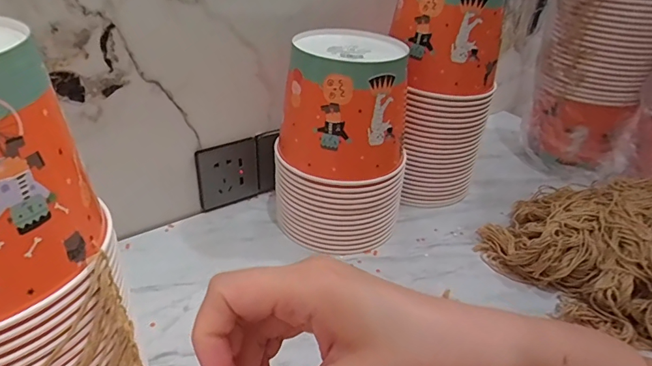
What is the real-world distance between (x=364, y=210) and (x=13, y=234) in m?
0.365

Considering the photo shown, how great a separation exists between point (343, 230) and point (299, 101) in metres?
0.166

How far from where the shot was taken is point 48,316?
0.858ft

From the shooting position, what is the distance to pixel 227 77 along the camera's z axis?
1.800ft

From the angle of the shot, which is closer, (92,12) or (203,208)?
(92,12)

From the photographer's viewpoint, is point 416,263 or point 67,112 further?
point 416,263

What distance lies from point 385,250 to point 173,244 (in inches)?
10.40

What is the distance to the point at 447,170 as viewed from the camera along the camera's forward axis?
24.78 inches

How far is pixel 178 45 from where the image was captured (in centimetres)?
49.3

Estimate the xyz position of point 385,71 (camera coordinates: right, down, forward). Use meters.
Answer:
(0.061, -0.114, 0.457)

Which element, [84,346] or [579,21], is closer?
[84,346]

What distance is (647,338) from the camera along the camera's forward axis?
458 mm

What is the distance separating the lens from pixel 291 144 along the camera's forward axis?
51.0 cm

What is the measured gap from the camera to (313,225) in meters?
0.548

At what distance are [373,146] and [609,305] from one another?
0.295 m

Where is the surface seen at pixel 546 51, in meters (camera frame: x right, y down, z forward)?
(0.346, -0.206, 0.699)

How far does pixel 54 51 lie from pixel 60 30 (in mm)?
21

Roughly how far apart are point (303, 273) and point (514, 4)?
827mm

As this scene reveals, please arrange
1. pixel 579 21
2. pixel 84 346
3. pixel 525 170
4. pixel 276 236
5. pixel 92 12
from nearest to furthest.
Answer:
pixel 84 346 → pixel 92 12 → pixel 276 236 → pixel 579 21 → pixel 525 170

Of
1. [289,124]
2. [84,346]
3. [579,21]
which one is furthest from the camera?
[579,21]

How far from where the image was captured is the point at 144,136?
1.695 feet

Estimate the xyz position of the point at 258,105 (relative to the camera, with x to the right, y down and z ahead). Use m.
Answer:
(-0.090, -0.103, 0.591)

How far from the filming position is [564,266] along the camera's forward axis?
0.505 meters
